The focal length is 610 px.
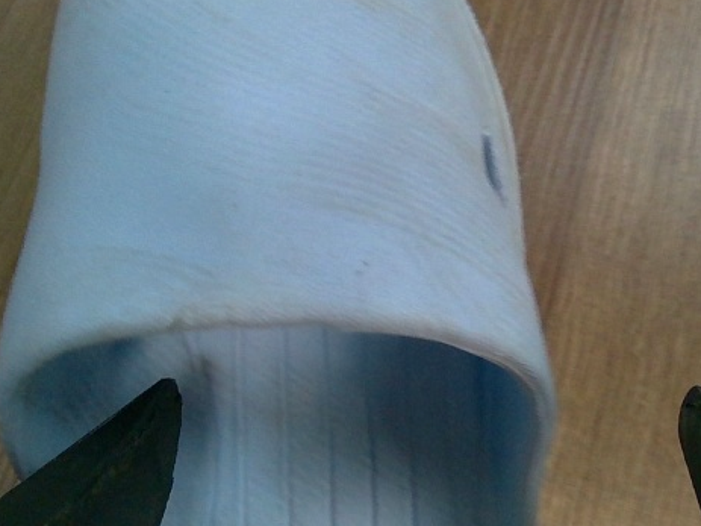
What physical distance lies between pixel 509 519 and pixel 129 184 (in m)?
0.093

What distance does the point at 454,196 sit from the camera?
0.095m

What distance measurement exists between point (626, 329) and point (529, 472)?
56 mm

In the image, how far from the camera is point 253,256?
79 mm

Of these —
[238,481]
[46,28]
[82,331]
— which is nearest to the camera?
[82,331]

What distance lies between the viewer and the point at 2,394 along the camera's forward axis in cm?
8.3

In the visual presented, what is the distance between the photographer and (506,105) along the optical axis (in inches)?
6.20

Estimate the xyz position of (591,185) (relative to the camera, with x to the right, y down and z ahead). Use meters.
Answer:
(0.063, -0.020, 0.155)

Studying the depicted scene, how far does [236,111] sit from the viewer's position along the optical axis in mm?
91

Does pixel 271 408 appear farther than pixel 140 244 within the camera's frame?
Yes

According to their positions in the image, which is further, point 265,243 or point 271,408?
point 271,408

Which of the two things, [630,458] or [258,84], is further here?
[630,458]

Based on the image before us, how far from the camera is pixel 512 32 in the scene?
16.2cm

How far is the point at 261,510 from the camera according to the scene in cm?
11.6

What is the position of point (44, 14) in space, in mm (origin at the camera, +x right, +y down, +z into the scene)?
(-76, -62, 153)

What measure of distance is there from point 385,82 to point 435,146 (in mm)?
14

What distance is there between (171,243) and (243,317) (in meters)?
0.015

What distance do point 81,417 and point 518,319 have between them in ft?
0.241

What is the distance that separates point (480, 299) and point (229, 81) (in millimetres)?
50

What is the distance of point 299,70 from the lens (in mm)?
97

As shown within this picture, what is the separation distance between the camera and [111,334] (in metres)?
0.077

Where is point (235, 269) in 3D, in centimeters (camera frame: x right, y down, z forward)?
(-1.5, 0.1, 7.8)

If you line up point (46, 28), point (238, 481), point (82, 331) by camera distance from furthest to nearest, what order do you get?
point (46, 28), point (238, 481), point (82, 331)
